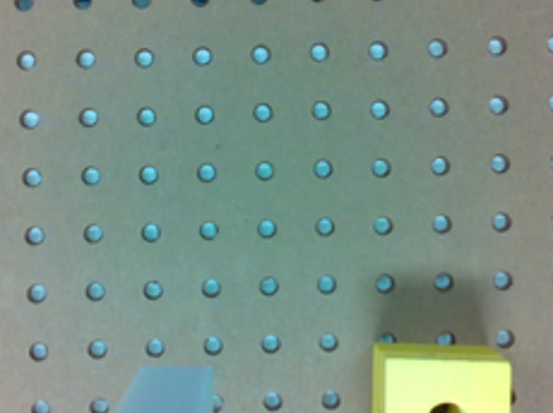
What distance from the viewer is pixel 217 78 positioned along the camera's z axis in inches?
12.28

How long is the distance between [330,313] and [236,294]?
4.1cm

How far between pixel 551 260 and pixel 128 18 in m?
0.206

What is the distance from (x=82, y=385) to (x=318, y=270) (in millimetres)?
112

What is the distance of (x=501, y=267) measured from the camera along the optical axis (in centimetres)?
31.9

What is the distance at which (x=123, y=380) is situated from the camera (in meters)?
0.315

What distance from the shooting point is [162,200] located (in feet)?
1.026

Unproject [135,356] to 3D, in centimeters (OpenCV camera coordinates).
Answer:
(-6.0, 6.4, 31.5)

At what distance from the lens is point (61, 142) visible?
0.311 meters

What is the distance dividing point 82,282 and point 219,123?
8.9cm

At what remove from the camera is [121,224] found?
0.312 m

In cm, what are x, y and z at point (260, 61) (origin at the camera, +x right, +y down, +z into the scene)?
(-0.7, -6.2, 31.5)

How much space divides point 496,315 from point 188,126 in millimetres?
154

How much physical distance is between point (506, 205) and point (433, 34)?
3.09 inches

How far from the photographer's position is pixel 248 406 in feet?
1.041

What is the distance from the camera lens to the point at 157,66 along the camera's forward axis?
31.1cm

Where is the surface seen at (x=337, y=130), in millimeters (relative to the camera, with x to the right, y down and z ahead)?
(26, -32, 314)

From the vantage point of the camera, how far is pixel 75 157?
1.020ft
